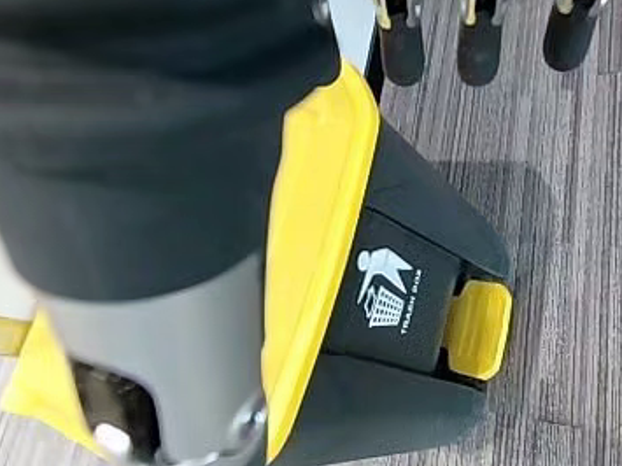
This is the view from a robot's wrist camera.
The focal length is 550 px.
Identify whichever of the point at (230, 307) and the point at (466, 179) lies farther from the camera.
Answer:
point at (466, 179)
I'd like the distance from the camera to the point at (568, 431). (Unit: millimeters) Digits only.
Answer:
601
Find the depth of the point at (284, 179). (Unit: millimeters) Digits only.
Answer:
406
